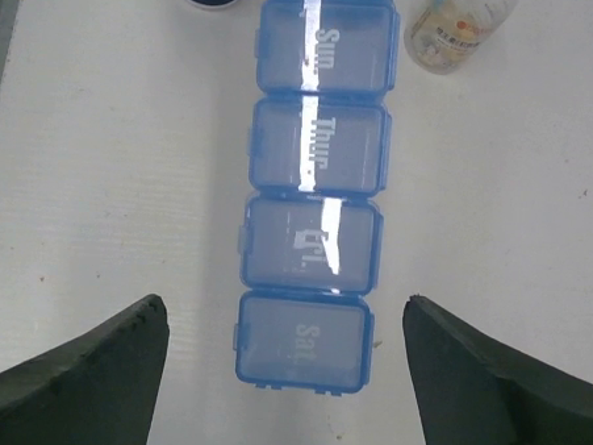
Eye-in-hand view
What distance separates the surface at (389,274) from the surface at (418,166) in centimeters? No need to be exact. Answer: Roughly 8 centimeters in a straight line.
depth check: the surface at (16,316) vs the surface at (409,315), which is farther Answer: The surface at (16,316).
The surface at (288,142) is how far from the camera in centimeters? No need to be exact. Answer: That's 15 centimeters.
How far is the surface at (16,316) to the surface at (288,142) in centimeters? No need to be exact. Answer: Roughly 20 centimeters in a straight line.
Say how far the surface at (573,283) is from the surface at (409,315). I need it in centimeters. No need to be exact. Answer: About 27 centimeters.
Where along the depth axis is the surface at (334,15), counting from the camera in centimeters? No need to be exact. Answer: The camera is 15 centimeters from the surface at (334,15).
